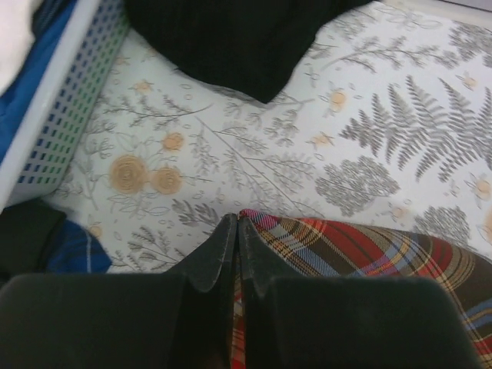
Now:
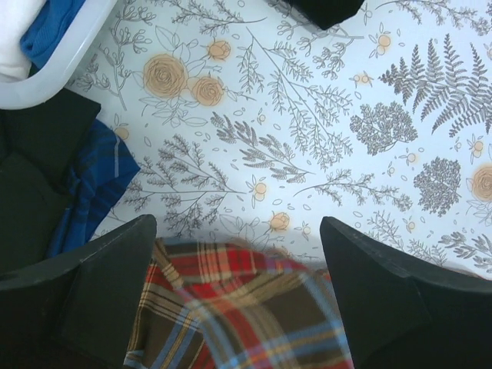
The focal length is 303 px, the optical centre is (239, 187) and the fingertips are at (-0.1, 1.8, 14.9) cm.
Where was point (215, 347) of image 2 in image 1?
out of view
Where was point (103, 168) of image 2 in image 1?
[75, 267]
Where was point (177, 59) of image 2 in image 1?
[137, 157]
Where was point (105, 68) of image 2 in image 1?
[78, 176]
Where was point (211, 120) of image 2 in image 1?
[173, 207]
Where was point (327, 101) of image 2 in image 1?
[287, 168]
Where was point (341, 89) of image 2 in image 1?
[300, 154]
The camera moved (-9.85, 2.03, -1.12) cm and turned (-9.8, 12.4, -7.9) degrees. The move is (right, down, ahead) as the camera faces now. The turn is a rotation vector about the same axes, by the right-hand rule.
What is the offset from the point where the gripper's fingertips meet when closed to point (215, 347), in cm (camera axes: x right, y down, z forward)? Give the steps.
In image 1: out of view, so can't triangulate
Estimated depth ≈ 26.0 cm
Right of the camera ≈ -2.1 cm
Down from the camera ≈ 13.9 cm
From the fingertips = (right, down, depth) - fingertips = (-2.1, 13.9, 26.0) - (-0.1, 1.8, 14.9) = (-2.0, 12.1, 11.1) cm
Would the fingertips close on that exact spot? no
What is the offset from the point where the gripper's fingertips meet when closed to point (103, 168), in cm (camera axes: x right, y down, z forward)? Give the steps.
In image 1: (75, 267)
Lens distortion: small
With the camera's turn undone = (75, 267) rotated by (9.8, -12.4, 7.9) degrees = (-24, 191)
Disparity in x = -24 - 103 = -127 px
Pixels from centre = -24 - 239 = -263 px
Depth = (focal length × move right - pixels from centre × move ahead) / disparity = (303 × (-9.85) - (-263) × (-1.12)) / (-127) = (-2984.55 - 294.56) / (-127) = -3279.11 / (-127) = 25.8 cm
Right of the camera = (x - centre x) × depth / focal length = (103 - 239) × 25.8 / 303 = -11.6 cm
Down from the camera = (y - centre y) × depth / focal length = (168 - 187) × 25.8 / 303 = -1.6 cm
From the fingertips = (right, down, depth) - fingertips = (-11.6, -1.6, 25.8) - (-0.1, 1.8, 14.9) = (-11.5, -3.4, 10.9) cm
Would the fingertips close on that exact spot? no
